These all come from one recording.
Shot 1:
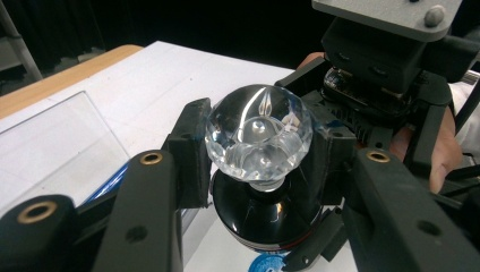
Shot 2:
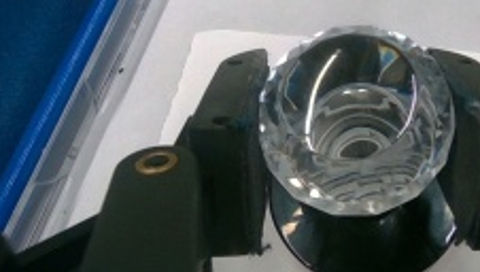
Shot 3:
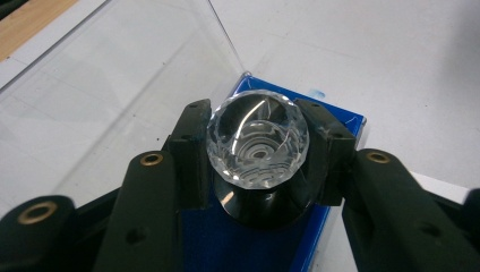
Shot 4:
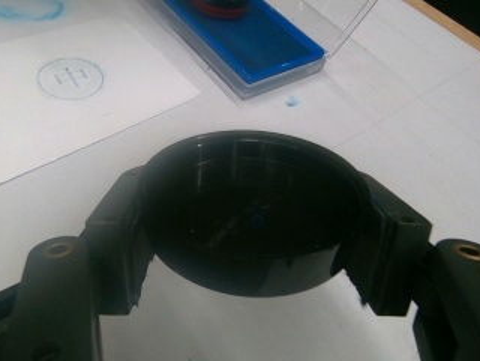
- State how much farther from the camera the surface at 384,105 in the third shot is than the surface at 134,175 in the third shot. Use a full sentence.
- Relative to the surface at 134,175 in the third shot, the surface at 384,105 in the third shot is further back by 10.2 centimetres.
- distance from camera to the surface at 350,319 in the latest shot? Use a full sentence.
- From the look of it, the surface at 350,319 in the latest shot is 15.9 centimetres from the camera.
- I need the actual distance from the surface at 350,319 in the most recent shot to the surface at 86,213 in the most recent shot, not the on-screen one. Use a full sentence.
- The estimated distance from the surface at 86,213 in the most recent shot to the surface at 350,319 in the most recent shot is 13.7 centimetres.
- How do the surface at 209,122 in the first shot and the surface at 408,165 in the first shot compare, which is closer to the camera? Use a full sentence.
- Between the surface at 209,122 in the first shot and the surface at 408,165 in the first shot, the lens is nearest to the surface at 209,122 in the first shot.
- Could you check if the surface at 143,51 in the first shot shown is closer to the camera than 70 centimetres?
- Yes
